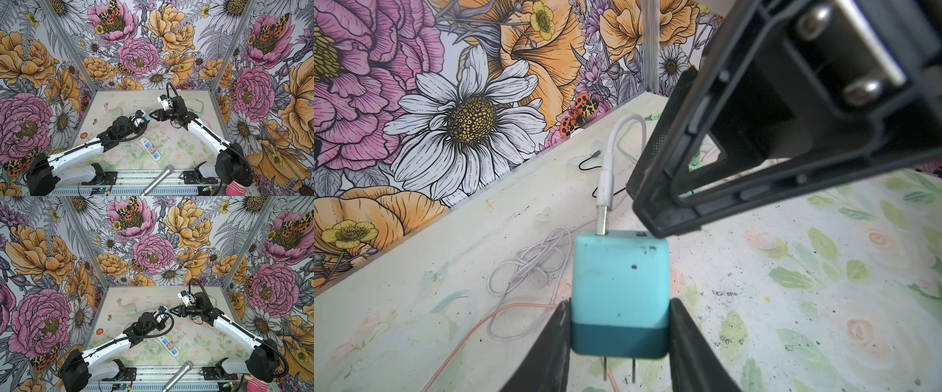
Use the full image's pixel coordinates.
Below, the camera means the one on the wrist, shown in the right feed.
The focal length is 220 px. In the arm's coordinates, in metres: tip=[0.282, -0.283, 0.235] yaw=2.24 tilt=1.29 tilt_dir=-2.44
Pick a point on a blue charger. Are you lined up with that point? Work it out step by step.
Blue charger: pixel (620, 272)
Where the gripper would land if lowered straight down: (618, 315)
Gap right in the picture ≈ 0.003 m
Gap up in the picture ≈ 0.009 m
Picture right, in the arm's axes = (cos(yaw), sin(yaw)) = (cos(2.24), sin(2.24)) = (-0.620, 0.784)
Picture up, in the arm's axes = (-sin(yaw), cos(yaw)) = (-0.784, -0.620)
Move = gap right × picture right + gap up × picture up = 0.003 × (-0.620, 0.784) + 0.009 × (-0.784, -0.620) = (-0.009, -0.003) m
Target = tip + move = (0.282, -0.283) + (-0.009, -0.003) = (0.273, -0.286) m
Length of the move = √((-0.009)² + (-0.003)²) = 0.009 m
Lined up (within 0.02 m)? 0.009 < 0.02, so yes
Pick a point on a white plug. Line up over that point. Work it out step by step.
White plug: pixel (606, 183)
Where the gripper would land if lowered straight down: (618, 315)
Gap right in the picture ≈ -0.001 m
Gap up in the picture ≈ 0.045 m
Picture right, in the arm's axes = (cos(yaw), sin(yaw)) = (cos(2.24), sin(2.24)) = (-0.620, 0.784)
Picture up, in the arm's axes = (-sin(yaw), cos(yaw)) = (-0.784, -0.620)
Move = gap right × picture right + gap up × picture up = -0.001 × (-0.620, 0.784) + 0.045 × (-0.784, -0.620) = (-0.035, -0.029) m
Target = tip + move = (0.282, -0.283) + (-0.035, -0.029) = (0.247, -0.312) m
Length of the move = √((-0.035)² + (-0.029)²) = 0.045 m
Lined up to begin with (within 0.02 m)? 0.045 ≥ 0.02, so no
